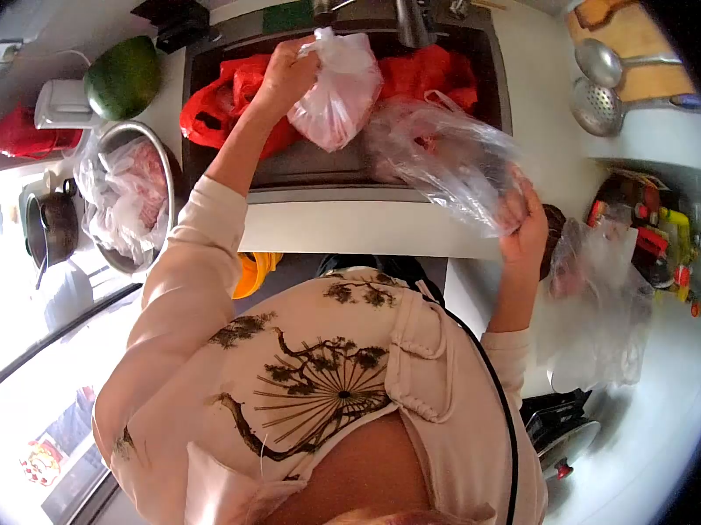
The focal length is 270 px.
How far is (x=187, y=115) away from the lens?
0.33m

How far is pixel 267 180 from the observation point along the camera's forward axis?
1.889ft

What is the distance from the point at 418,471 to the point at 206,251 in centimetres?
30.9

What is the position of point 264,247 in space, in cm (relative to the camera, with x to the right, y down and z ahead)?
(-33.3, -6.1, 100.5)

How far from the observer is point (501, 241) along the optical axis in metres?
0.32

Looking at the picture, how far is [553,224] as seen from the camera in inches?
15.74

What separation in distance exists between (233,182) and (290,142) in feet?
1.05

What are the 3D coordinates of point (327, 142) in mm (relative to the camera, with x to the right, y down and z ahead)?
(-34, -193, 397)

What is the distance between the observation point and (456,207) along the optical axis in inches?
14.31

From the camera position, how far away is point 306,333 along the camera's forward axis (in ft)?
0.71

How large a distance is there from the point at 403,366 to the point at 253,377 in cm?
12.4

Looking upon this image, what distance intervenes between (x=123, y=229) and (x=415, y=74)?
2.269 feet

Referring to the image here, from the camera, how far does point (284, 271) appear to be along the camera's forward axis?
1232mm

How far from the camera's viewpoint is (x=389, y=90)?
452 mm

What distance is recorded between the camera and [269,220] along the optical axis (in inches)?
39.73

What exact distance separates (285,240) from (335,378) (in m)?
0.88

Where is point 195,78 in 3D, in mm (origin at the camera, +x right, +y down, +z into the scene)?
(-335, -421, 422)
